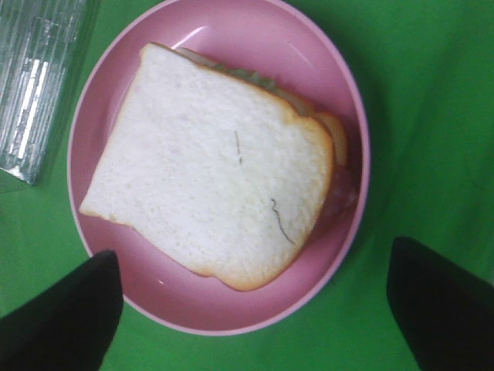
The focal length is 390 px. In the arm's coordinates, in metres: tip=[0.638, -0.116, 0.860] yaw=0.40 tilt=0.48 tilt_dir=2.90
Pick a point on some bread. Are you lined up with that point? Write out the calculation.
Bread: pixel (211, 166)
Where the gripper would land: (301, 225)
Error right in the image ≈ -0.051 m
Error up in the image ≈ 0.027 m
Image right, in the arm's axes = (cos(yaw), sin(yaw)) = (cos(0.40), sin(0.40)) = (0.921, 0.389)
Image up, in the arm's axes = (-sin(yaw), cos(yaw)) = (-0.389, 0.921)
Move = error right × image right + error up × image up = -0.051 × (0.921, 0.389) + 0.027 × (-0.389, 0.921) = (-0.057, 0.005) m
Goal = tip + move = (0.638, -0.116) + (-0.057, 0.005) = (0.581, -0.111) m
Distance to move = √((-0.057)² + 0.005²) = 0.057 m
Lined up (within 0.02 m)? 0.057 ≥ 0.02, so no
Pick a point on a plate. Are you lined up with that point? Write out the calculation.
Plate: pixel (266, 36)
Where the gripper would land: (301, 225)
Error right in the image ≈ -0.037 m
Error up in the image ≈ 0.105 m
Image right, in the arm's axes = (cos(yaw), sin(yaw)) = (cos(0.40), sin(0.40)) = (0.921, 0.389)
Image up, in the arm's axes = (-sin(yaw), cos(yaw)) = (-0.389, 0.921)
Move = error right × image right + error up × image up = -0.037 × (0.921, 0.389) + 0.105 × (-0.389, 0.921) = (-0.075, 0.082) m
Goal = tip + move = (0.638, -0.116) + (-0.075, 0.082) = (0.563, -0.034) m
Distance to move = √((-0.075)² + 0.082²) = 0.111 m
Lined up (within 0.02 m)? 0.111 ≥ 0.02, so no
